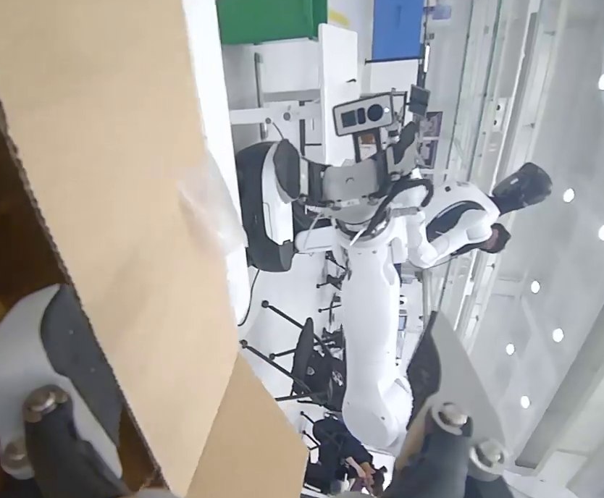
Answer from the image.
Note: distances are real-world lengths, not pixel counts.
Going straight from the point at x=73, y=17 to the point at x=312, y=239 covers 198.0cm.
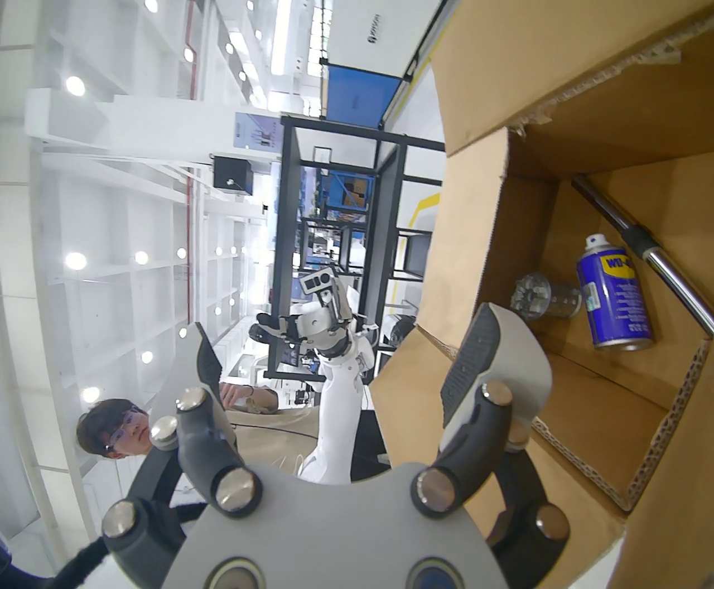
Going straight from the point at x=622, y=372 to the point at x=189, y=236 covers 553.4cm.
